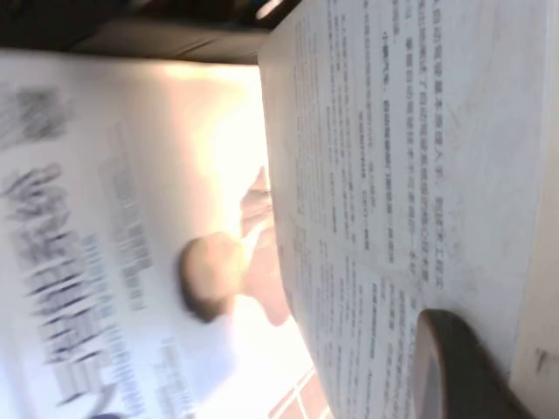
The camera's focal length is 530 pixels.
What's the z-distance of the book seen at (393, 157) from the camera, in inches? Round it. 7 in
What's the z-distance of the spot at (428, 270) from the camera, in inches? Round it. 7 in
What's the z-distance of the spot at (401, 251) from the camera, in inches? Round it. 7 in
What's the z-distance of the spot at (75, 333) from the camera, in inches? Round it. 10 in
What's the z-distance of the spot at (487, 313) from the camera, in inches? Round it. 5 in
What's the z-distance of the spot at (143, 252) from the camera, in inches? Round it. 12 in
